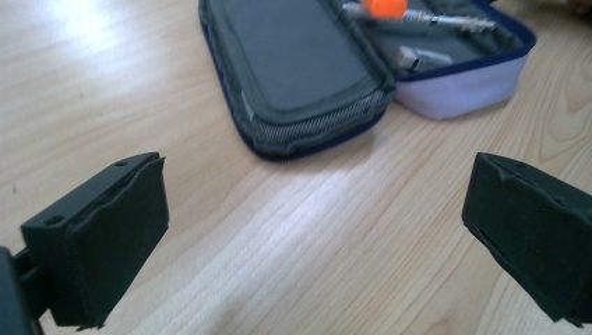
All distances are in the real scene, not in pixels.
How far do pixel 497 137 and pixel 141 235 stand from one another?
23.7cm

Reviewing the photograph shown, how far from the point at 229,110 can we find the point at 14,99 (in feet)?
0.49

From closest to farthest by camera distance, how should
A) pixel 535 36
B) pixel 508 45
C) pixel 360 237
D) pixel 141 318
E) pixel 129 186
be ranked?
pixel 129 186
pixel 141 318
pixel 360 237
pixel 535 36
pixel 508 45

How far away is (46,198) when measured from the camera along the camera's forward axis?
0.17 meters

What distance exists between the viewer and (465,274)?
0.16m

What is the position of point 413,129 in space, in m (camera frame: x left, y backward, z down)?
(-0.085, -0.218, -0.028)

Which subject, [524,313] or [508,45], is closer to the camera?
[524,313]

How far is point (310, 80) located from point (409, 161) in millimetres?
86

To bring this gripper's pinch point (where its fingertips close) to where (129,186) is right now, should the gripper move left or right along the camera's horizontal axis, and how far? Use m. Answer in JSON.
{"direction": "left", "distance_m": 0.051}

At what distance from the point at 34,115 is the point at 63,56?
0.07 metres

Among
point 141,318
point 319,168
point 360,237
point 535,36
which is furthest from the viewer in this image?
point 535,36

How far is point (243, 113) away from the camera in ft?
0.66

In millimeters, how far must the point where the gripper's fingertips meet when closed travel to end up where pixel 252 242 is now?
72

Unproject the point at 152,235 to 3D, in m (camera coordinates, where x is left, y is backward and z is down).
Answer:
(0.040, -0.084, 0.019)

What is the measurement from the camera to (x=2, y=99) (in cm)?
20.8

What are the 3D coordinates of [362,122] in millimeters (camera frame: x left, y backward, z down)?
(-41, -189, -28)

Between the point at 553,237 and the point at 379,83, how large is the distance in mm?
149

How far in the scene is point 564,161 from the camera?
0.21 m

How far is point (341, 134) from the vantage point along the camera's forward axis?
0.19m

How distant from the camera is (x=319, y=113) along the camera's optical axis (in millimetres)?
190

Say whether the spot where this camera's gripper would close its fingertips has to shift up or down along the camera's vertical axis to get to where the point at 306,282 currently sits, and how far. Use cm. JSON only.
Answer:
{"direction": "down", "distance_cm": 5.6}

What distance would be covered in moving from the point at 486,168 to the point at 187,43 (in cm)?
25.2

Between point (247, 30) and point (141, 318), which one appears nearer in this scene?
point (141, 318)

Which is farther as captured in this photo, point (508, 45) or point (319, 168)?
point (508, 45)

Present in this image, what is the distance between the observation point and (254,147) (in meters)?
0.19

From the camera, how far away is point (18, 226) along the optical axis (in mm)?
158

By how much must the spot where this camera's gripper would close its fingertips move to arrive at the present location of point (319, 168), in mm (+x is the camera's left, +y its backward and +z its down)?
(-5, -81, -2)
